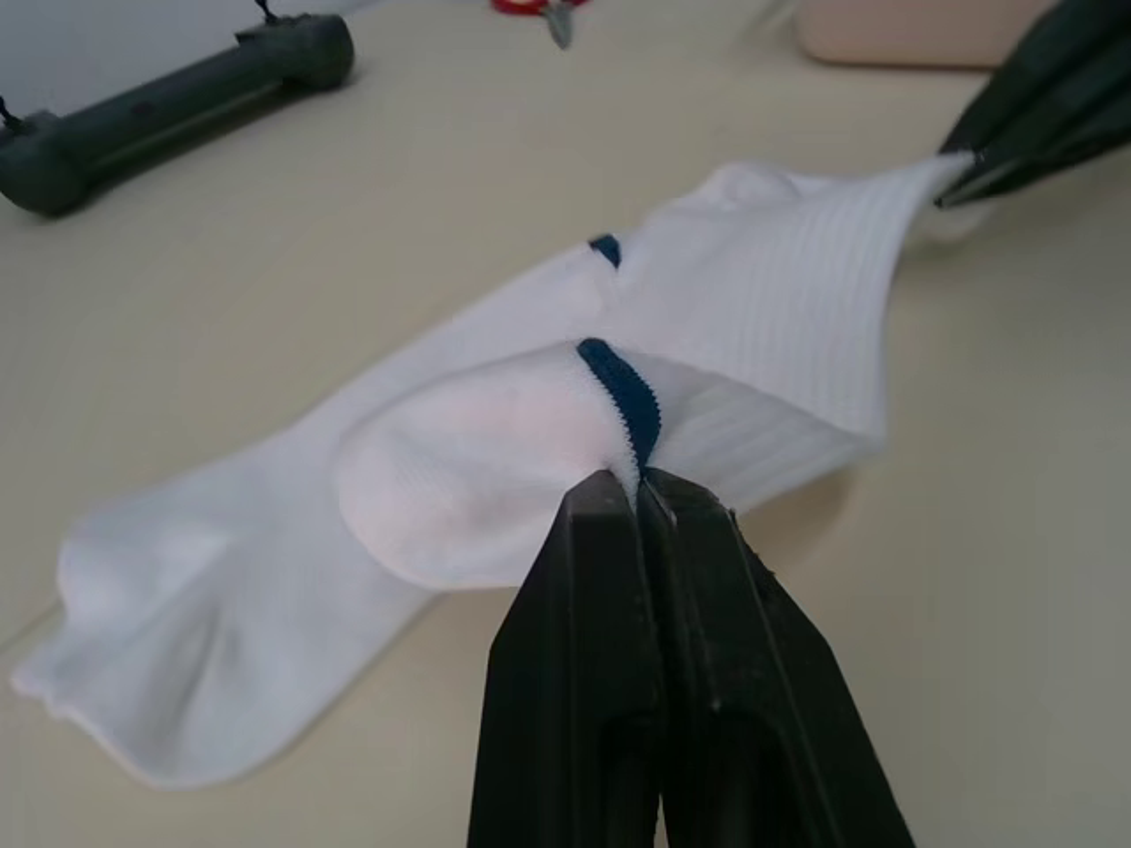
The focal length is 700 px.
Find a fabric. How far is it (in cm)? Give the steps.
Location: (230, 592)
Edge pixels: (39, 698), (896, 258)
Apparent size = sqrt((896 - 39)**2 + (698 - 258)**2) = 963 px
Physical size ~ 21.7 cm
Depth = focal length * physical size / apparent size = 700 * 21.7 / 963 = 15.8 cm
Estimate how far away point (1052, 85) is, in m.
0.151
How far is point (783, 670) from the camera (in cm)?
6.1
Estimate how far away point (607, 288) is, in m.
0.220
